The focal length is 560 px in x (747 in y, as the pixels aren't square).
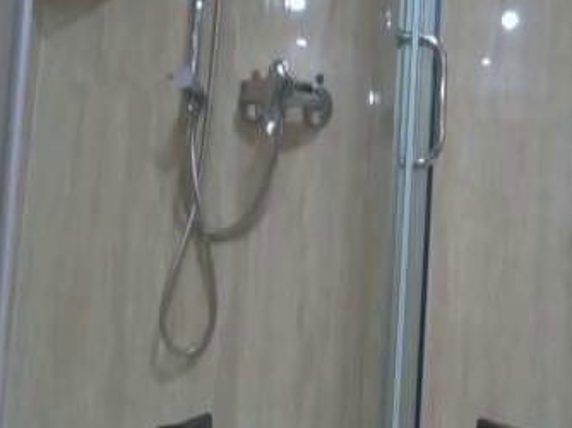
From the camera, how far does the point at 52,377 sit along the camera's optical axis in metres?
1.197

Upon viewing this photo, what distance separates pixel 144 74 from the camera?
1.265m

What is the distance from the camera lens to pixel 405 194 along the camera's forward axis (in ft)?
2.637

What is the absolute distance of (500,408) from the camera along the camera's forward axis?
113.9 cm

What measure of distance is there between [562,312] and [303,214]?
22.66 inches

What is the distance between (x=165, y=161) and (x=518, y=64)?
2.603 feet

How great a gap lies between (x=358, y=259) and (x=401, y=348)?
416mm

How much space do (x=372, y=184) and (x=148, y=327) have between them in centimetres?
52.8

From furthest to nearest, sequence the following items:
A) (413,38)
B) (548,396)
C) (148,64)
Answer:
(148,64) > (548,396) > (413,38)

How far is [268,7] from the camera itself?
1.270m

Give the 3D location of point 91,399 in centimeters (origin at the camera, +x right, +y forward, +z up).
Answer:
(-40.5, 118.6, -29.3)

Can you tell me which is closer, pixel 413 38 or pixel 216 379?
pixel 413 38

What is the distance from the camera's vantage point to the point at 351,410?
115.0 cm

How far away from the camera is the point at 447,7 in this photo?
123.8cm

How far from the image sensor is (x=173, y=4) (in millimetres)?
1277

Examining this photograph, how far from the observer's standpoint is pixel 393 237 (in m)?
0.810

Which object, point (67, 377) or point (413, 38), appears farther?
point (67, 377)

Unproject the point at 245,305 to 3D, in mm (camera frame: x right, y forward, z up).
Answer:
(-81, 1191, -146)

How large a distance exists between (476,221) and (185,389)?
26.69 inches

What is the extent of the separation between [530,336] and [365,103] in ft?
1.695

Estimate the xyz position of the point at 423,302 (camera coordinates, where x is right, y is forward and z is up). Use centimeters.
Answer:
(20.4, 80.3, -9.7)

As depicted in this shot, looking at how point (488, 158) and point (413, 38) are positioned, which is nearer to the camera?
point (413, 38)

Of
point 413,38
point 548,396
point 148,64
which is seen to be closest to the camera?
point 413,38
